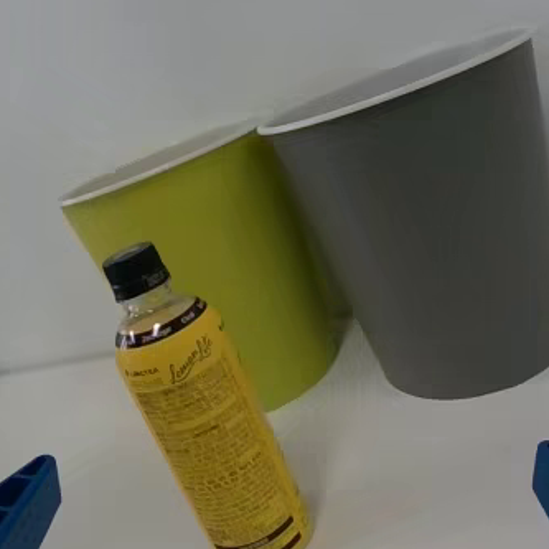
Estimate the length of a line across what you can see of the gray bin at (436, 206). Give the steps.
Actual size ≈ 27.9 cm
Opposite edges: (390, 69), (508, 385)
Apparent size = √((508 - 390)² + (385 - 69)²) = 337 px
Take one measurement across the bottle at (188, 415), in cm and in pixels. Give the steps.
Actual size ≈ 6.0 cm
Opposite edges: (153, 432), (252, 386)
Apparent size = √((252 - 153)² + (432 - 386)²) = 109 px
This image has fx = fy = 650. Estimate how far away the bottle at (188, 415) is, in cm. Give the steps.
Distance from the camera = focal length × actual size / apparent size = 650 × 6.0 / 109 = 35.8 cm
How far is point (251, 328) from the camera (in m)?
0.531
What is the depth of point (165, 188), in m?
0.470
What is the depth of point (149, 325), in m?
0.340
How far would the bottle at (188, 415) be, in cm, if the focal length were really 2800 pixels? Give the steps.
Distance from the camera = focal length × actual size / apparent size = 2800 × 6.0 / 109 = 154.1 cm
